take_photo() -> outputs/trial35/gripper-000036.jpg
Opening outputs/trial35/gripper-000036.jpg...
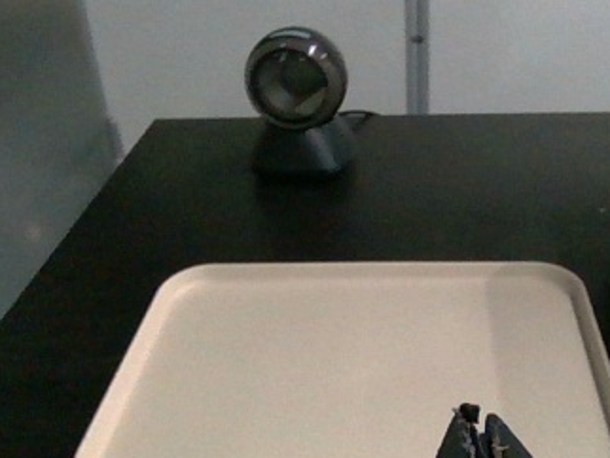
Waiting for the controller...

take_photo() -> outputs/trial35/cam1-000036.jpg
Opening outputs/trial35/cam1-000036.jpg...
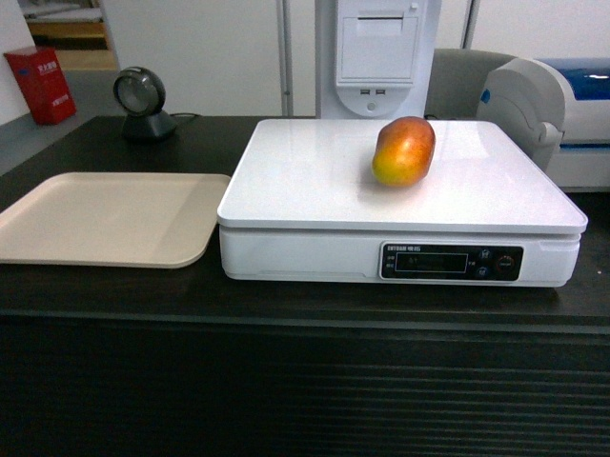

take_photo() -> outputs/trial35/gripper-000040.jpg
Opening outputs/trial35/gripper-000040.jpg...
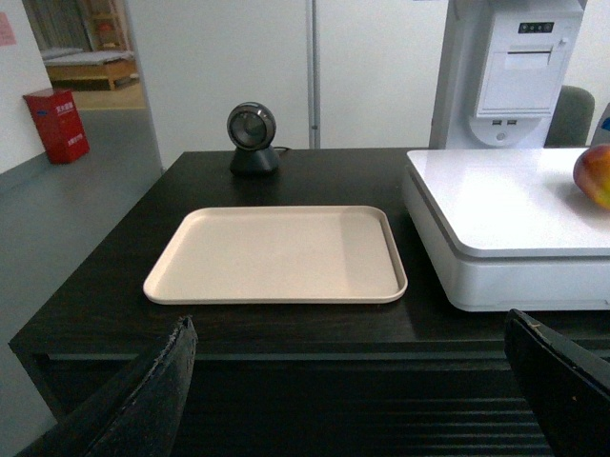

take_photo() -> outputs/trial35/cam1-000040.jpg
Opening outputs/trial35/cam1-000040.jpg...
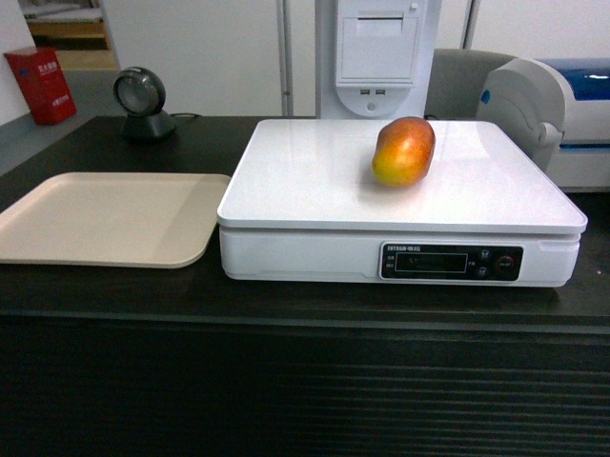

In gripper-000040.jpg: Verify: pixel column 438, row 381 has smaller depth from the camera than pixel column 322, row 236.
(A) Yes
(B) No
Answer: (A) Yes
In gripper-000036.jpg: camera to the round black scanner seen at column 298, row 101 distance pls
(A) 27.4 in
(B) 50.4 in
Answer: (A) 27.4 in
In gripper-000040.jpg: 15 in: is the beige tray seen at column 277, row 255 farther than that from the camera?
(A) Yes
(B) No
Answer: (A) Yes
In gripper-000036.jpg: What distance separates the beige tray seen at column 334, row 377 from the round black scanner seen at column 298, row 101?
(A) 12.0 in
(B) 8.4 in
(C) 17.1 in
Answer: (A) 12.0 in
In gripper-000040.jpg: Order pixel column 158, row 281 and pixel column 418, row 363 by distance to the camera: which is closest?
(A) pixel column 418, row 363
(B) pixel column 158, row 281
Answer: (A) pixel column 418, row 363
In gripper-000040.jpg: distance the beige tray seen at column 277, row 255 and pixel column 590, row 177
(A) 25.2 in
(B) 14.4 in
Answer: (B) 14.4 in
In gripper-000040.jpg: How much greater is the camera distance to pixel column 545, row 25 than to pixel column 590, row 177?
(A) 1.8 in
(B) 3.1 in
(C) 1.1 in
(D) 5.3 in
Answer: (D) 5.3 in
